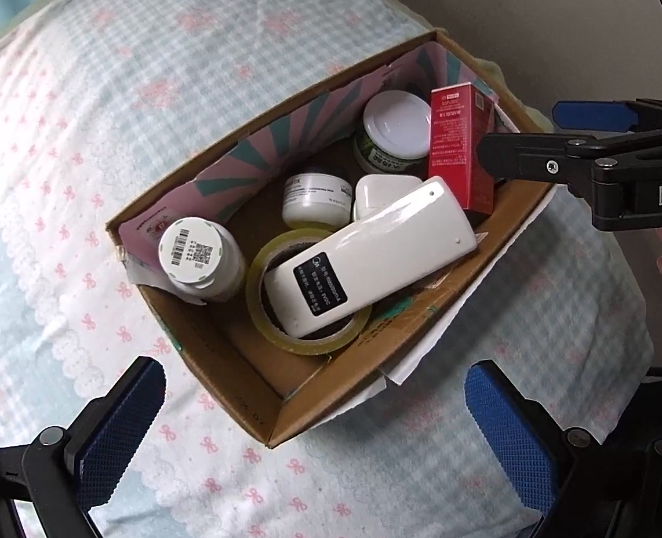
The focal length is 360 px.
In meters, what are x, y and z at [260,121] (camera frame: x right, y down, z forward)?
(-0.047, -0.099, 0.224)

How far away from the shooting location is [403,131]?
0.281 meters

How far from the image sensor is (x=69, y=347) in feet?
0.864

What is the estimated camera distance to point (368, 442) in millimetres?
280

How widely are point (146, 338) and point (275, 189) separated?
0.174m

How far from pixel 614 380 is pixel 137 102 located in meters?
0.636

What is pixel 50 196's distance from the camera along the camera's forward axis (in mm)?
281

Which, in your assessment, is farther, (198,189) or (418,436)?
(418,436)

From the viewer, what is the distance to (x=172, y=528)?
0.792ft

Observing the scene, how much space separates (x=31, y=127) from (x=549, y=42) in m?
0.739

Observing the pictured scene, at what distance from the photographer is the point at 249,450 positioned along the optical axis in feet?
0.891

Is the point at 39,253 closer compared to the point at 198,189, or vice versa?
the point at 198,189

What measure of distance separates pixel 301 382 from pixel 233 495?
12.4 centimetres

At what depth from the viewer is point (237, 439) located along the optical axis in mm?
273

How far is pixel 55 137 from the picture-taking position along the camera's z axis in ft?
0.953

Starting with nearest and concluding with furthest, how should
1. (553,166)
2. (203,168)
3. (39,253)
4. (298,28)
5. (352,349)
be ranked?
(553,166) < (203,168) < (352,349) < (39,253) < (298,28)

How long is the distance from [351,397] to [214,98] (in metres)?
0.307

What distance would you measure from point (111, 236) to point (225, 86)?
8.58 inches

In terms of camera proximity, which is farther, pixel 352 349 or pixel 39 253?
pixel 39 253

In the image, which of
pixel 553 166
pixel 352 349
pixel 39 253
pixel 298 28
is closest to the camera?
pixel 553 166

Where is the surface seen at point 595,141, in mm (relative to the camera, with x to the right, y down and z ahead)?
(91, -42, 92)

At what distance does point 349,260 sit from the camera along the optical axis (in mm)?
249

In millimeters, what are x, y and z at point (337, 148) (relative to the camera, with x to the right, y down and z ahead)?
(7, -113, 323)
